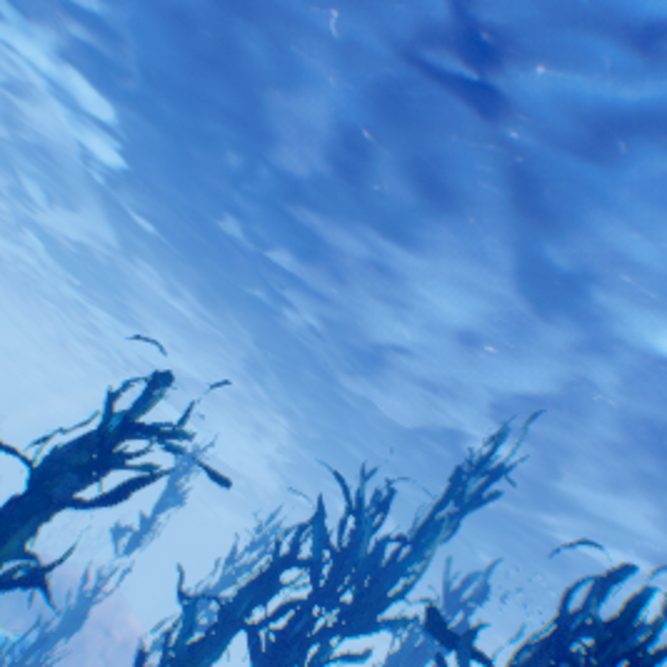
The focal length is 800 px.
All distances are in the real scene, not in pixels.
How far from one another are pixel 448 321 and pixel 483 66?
18.6 ft

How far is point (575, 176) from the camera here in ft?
31.5

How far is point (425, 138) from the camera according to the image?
35.1ft

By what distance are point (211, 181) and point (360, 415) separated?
7.92m

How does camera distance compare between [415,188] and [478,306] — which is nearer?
[415,188]

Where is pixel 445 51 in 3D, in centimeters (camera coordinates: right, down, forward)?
(125, -317, 932)

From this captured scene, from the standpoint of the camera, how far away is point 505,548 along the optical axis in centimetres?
2195

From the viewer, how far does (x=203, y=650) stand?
20.5ft

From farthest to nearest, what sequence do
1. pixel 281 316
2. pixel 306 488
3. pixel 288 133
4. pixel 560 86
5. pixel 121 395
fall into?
1. pixel 121 395
2. pixel 306 488
3. pixel 281 316
4. pixel 288 133
5. pixel 560 86

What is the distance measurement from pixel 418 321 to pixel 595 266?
181 inches

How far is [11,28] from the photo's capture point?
616 inches

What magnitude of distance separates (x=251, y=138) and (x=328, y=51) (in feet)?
10.4

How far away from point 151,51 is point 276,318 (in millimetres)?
7414

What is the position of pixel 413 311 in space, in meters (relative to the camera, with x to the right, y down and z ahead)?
(1.42, -0.36, 14.58)

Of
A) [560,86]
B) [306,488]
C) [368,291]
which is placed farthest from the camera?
[306,488]

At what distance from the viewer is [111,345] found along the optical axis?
3300 cm

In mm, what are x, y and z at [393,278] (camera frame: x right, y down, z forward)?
(1018, -920, 14104)

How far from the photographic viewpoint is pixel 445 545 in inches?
1004

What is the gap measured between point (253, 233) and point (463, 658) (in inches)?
465

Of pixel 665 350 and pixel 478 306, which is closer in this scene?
pixel 665 350

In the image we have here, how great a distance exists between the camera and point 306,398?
22.4m

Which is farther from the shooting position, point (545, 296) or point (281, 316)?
point (281, 316)

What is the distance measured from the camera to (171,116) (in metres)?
14.5
